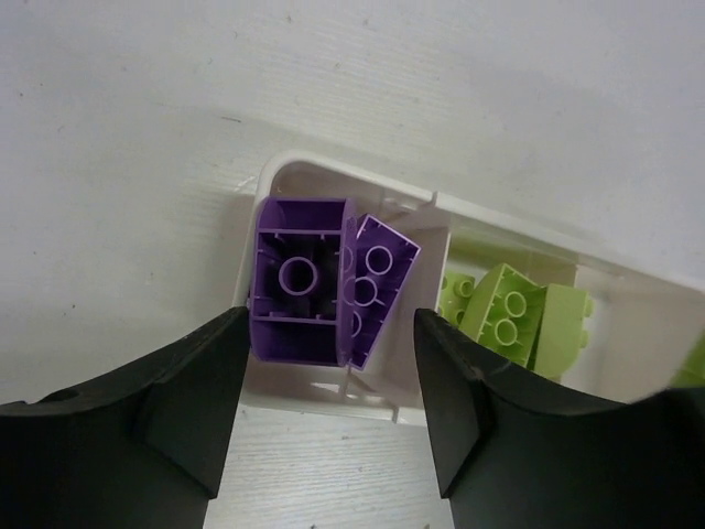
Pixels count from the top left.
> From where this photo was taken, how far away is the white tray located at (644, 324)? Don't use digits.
Twenty-eight centimetres.
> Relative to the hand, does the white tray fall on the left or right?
Right.
